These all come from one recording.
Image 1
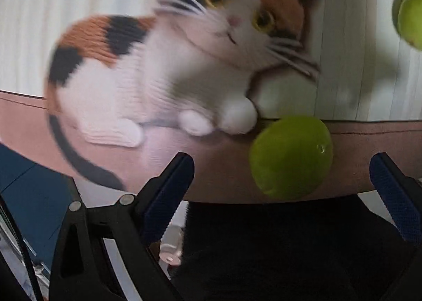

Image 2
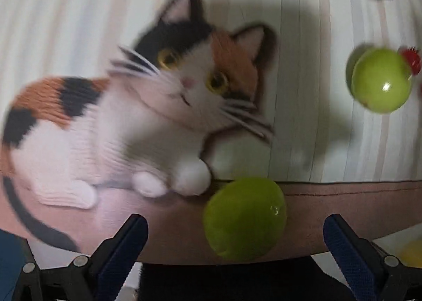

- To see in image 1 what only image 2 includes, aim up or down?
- Up
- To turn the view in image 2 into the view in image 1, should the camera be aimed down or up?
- Down
